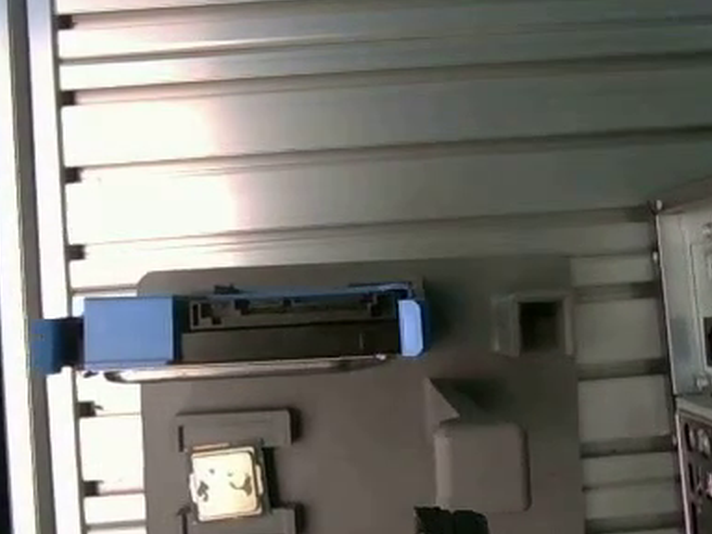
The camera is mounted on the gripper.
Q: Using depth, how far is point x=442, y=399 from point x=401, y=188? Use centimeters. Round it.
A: 12
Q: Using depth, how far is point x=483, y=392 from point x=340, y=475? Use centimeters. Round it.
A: 8
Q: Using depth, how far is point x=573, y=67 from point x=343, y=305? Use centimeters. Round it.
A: 23
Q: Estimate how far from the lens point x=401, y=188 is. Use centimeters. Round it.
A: 38
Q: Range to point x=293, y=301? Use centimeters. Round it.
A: 22
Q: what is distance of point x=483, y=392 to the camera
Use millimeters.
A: 366
